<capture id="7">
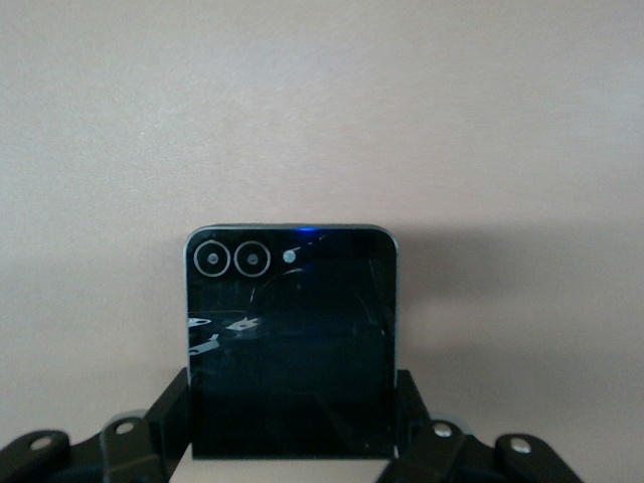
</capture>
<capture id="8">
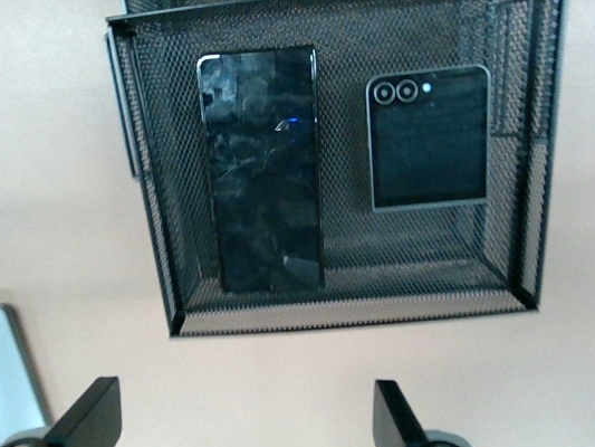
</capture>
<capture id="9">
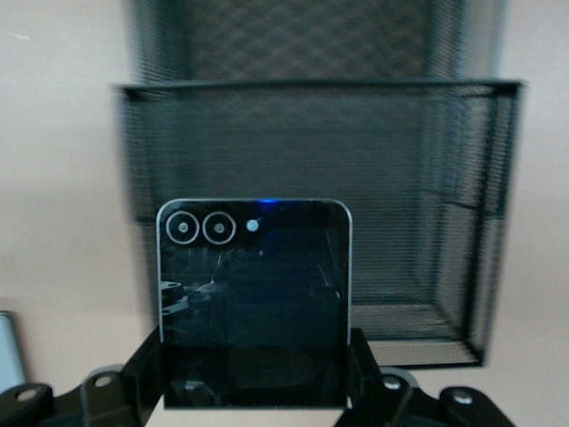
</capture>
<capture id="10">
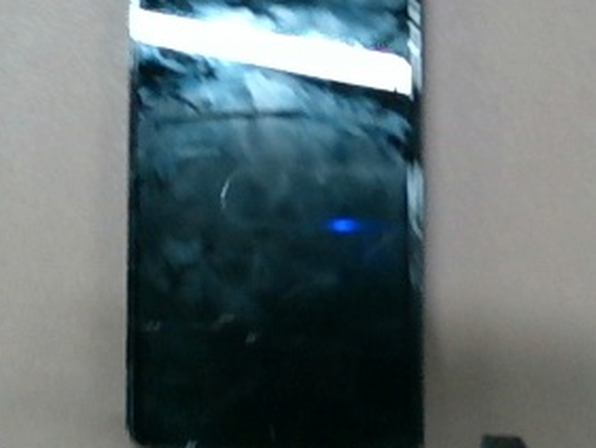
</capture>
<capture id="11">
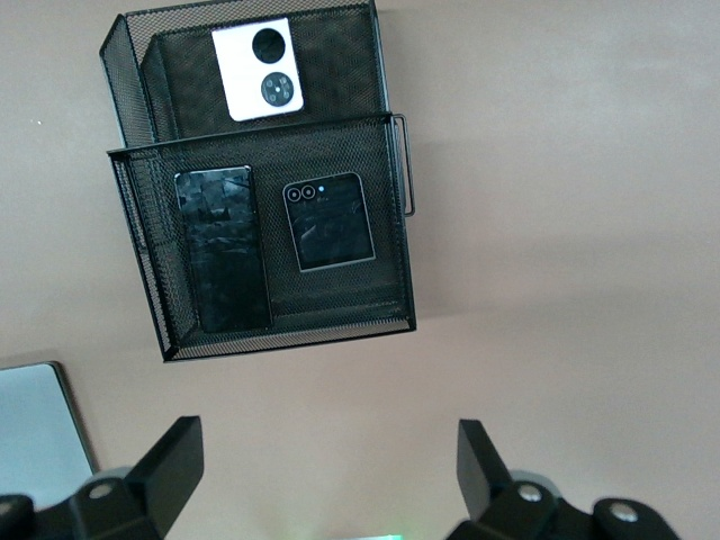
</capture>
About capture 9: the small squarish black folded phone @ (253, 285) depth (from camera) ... 13.6 centimeters
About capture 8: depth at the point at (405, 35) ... 25.3 centimeters
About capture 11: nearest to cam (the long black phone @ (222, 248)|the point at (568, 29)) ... the long black phone @ (222, 248)
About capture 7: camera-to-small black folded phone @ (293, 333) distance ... 13.6 centimeters
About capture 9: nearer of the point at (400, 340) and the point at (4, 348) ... the point at (400, 340)
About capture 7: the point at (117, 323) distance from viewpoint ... 17.2 centimeters
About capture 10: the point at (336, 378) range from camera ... 20.1 centimeters
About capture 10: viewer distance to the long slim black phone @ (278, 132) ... 19.9 centimeters
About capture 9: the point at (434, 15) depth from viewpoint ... 34.0 centimeters
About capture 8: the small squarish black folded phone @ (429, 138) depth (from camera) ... 26.3 centimeters
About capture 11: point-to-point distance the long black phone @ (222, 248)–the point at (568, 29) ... 45.2 centimeters
